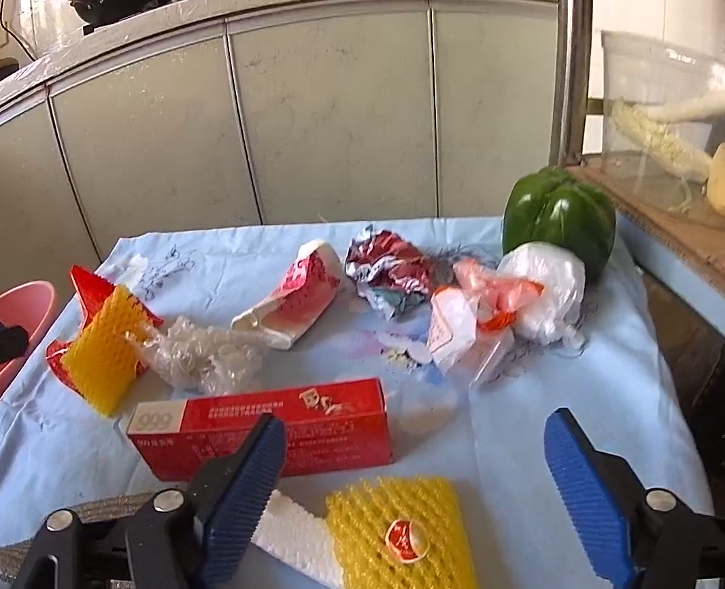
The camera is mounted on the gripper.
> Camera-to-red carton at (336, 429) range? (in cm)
18.8 cm
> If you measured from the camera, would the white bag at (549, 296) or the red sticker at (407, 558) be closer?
the red sticker
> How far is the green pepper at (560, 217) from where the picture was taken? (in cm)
24.8 cm
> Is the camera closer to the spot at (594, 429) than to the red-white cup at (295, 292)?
yes
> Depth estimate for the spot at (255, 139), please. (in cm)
77.1 cm
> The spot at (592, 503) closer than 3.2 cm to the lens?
no
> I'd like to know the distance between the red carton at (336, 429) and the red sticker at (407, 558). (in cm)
7.0 cm
